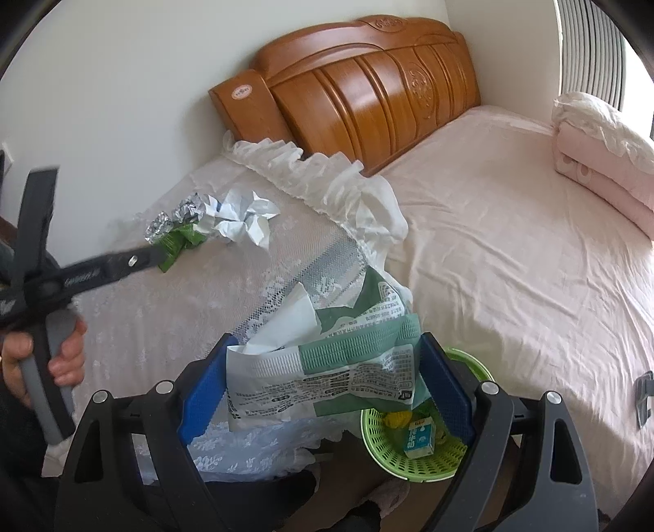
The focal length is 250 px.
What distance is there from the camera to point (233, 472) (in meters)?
0.365

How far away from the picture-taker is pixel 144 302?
32.5 centimetres

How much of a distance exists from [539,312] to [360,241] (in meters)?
0.489

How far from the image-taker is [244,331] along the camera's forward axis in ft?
0.839

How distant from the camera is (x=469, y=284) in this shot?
52.6cm

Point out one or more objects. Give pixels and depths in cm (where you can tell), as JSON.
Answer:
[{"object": "green wrapper", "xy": [180, 244], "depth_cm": 36.5}, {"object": "green-and-white wrapper", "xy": [327, 364], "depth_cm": 9.7}, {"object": "small carton", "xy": [419, 440], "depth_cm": 46.9}, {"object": "white paper", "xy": [240, 215], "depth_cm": 34.2}, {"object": "green basket", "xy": [380, 446]}]

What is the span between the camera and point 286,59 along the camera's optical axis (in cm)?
53.1

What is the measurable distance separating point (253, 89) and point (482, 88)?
1.442 metres

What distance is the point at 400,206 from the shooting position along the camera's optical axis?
2.401ft

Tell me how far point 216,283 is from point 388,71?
917mm

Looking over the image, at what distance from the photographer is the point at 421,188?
75.8 cm

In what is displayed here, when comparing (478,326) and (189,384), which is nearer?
(189,384)

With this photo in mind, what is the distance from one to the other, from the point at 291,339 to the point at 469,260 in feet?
1.947

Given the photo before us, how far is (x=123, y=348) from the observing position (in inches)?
10.96

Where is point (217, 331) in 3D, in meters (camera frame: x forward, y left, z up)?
(0.253, 0.120, -0.068)

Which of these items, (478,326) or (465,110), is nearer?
(478,326)

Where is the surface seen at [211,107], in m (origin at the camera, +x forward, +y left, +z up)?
(0.565, 0.336, 0.469)

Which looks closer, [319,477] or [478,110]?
[319,477]
